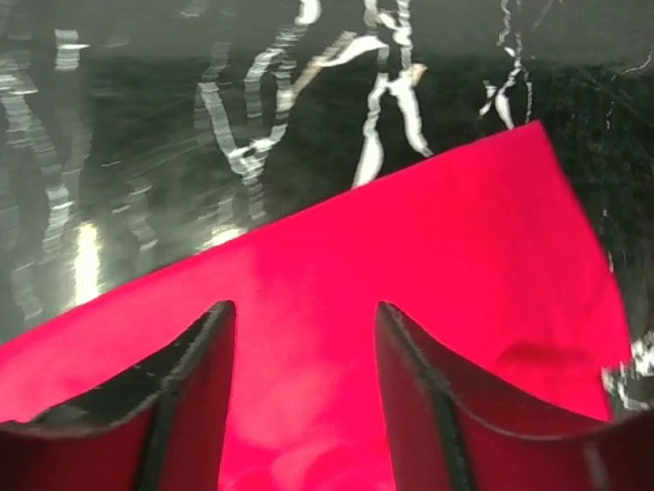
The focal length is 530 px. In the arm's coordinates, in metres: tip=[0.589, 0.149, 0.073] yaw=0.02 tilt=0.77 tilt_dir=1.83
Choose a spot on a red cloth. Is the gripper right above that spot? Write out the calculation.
Red cloth: at (474, 239)
Spot straight below the gripper: (339, 277)
Offset right in the image: about 0.048 m
Offset up in the image: about 0.016 m
Image right, in the arm's axes = (cos(yaw), sin(yaw)) = (cos(0.02), sin(0.02)) = (1.000, 0.020)
Image up, in the arm's axes = (-sin(yaw), cos(yaw)) = (-0.020, 1.000)
Move = offset right * image right + offset up * image up = 0.048 * (1.000, 0.020) + 0.016 * (-0.020, 1.000) = (0.048, 0.017) m
Target = tip + move = (0.589, 0.149) + (0.048, 0.017) = (0.637, 0.166) m
Distance to move = sqrt(0.048^2 + 0.017^2) = 0.051 m
Lined up (within 0.02 m)? 0.051 >= 0.02, so no
